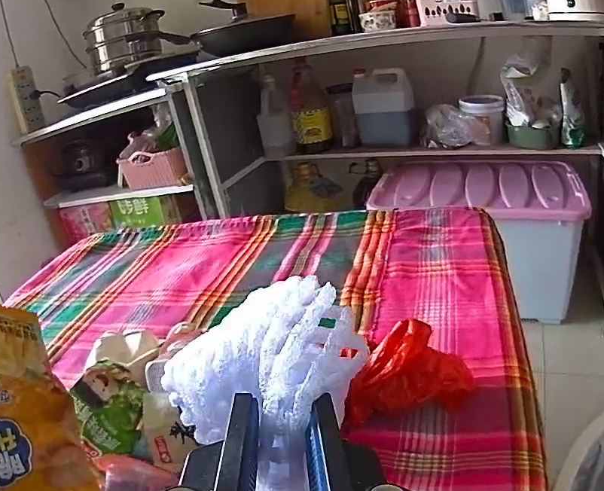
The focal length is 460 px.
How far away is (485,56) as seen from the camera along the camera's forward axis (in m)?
1.182

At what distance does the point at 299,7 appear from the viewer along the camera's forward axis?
4.020ft

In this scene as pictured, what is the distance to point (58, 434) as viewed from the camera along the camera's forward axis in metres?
0.199

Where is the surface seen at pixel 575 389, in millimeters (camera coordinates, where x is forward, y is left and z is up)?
(840, -597, -292)

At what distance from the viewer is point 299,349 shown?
12.0cm

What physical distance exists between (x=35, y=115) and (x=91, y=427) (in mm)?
1421

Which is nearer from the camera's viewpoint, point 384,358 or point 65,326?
point 384,358

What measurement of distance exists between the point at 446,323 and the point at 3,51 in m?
1.576

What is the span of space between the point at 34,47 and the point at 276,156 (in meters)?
0.965

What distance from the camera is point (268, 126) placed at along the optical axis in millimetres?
1332

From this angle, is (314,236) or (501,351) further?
(314,236)

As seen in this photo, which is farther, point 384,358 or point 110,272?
point 110,272

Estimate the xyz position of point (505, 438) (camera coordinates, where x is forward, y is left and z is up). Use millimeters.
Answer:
(227, -117, -105)

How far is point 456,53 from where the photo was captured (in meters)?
1.208

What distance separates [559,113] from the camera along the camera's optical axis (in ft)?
3.367

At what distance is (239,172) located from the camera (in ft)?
4.215

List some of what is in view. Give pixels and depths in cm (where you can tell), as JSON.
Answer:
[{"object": "green wrapper", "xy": [107, 406], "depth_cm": 27.4}, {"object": "red plastic bag", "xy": [408, 368], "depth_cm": 24.2}, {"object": "white foam net", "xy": [273, 361]}]

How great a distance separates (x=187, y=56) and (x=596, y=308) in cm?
136.7
